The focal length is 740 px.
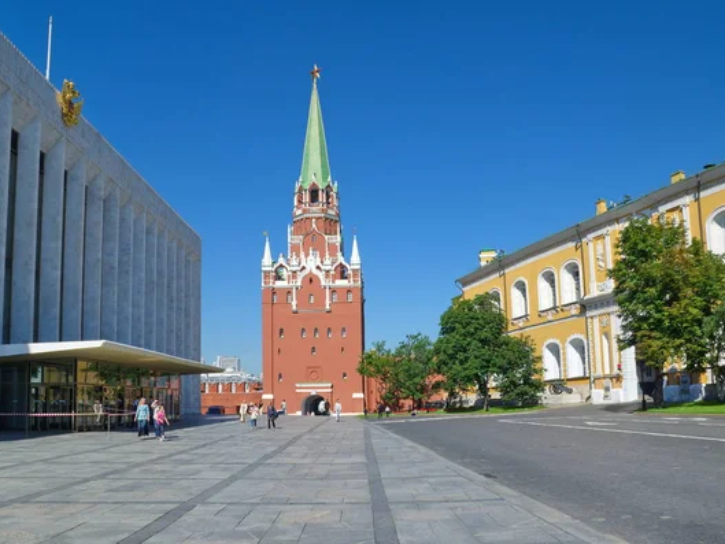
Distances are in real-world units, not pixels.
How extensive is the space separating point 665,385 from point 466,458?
33425 mm

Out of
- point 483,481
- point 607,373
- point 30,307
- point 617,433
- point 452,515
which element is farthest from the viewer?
point 607,373

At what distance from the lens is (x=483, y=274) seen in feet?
258

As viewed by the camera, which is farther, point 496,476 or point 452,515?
point 496,476

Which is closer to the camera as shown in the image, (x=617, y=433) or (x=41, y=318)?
(x=617, y=433)

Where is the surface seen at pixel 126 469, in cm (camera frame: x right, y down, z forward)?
(-482, 404, 1517)

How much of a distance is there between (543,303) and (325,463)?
167 ft

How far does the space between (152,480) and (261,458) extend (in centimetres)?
559

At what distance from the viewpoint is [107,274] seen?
47577 millimetres

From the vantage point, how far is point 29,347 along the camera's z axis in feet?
90.8

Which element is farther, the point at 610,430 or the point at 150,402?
the point at 150,402

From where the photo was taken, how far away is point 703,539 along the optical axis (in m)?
7.39

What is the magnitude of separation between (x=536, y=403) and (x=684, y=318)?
23.0 metres

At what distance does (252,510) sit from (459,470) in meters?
5.72

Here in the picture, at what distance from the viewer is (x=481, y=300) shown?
6317 centimetres

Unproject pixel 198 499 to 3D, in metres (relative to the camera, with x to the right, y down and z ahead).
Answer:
(-2.32, 3.21, 10.44)

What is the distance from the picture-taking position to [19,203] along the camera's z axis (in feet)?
116

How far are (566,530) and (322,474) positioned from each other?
7023 mm

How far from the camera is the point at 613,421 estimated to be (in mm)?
31380

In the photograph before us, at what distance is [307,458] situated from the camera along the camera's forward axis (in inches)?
726

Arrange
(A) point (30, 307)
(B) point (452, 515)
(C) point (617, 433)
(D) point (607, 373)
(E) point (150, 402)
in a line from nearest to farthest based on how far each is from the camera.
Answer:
1. (B) point (452, 515)
2. (C) point (617, 433)
3. (A) point (30, 307)
4. (E) point (150, 402)
5. (D) point (607, 373)

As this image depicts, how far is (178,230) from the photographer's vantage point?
219 feet

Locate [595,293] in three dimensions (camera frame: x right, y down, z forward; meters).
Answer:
(17.50, 1.65, 55.35)
